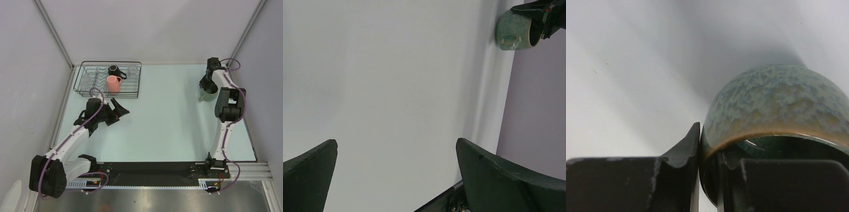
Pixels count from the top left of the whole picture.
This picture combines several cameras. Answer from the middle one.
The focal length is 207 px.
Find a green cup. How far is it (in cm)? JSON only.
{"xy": [513, 32], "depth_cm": 50.1}
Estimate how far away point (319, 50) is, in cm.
21.0
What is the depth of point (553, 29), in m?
0.473
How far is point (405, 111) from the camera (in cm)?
33.1
